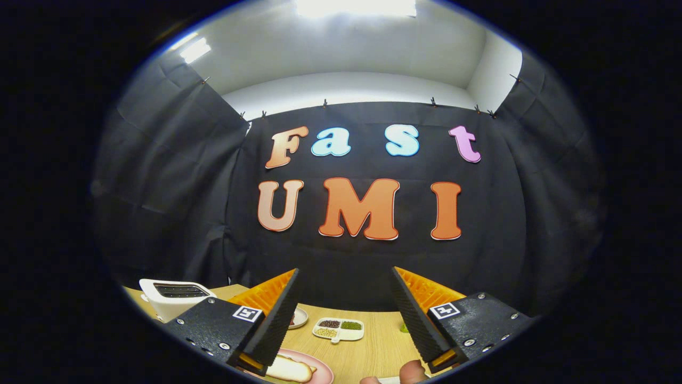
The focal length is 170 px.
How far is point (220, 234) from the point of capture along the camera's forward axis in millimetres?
938

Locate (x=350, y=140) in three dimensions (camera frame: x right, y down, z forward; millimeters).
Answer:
(26, -396, 985)

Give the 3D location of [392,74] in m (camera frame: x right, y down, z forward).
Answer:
(0.541, -1.662, 1.483)

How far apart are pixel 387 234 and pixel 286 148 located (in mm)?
880

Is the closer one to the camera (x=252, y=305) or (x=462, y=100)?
(x=252, y=305)

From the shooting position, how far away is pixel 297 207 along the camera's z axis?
91.5 centimetres

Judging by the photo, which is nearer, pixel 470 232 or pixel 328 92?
pixel 470 232

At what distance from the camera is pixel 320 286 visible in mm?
751

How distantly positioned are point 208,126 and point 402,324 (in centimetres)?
169.7

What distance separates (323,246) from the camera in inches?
31.88

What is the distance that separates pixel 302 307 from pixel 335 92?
6.380 feet

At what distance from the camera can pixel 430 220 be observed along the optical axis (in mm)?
738

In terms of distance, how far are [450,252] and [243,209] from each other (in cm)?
124.3

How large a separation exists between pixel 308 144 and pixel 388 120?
21.19 inches

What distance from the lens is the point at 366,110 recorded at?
1062 mm

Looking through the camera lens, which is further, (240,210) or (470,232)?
(240,210)

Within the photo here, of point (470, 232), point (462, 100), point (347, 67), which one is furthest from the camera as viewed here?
point (347, 67)

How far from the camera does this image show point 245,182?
1086 millimetres

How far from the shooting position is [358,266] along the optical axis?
2.433ft

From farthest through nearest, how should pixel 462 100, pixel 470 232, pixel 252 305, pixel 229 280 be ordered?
pixel 462 100, pixel 229 280, pixel 470 232, pixel 252 305

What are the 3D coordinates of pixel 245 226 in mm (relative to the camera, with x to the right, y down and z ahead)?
(-662, 207, 1007)

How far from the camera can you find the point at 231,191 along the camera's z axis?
1.08 meters

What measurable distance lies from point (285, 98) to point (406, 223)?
5.853 ft
